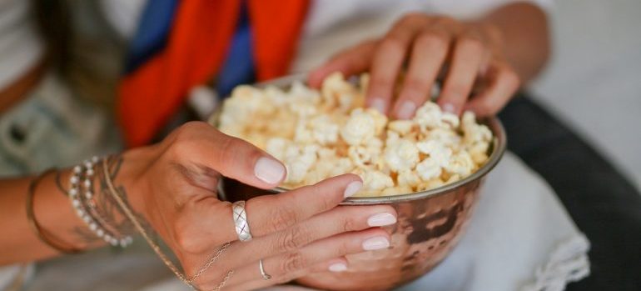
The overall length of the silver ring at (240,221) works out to 2 centimeters.
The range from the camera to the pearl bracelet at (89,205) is 58 centimeters.
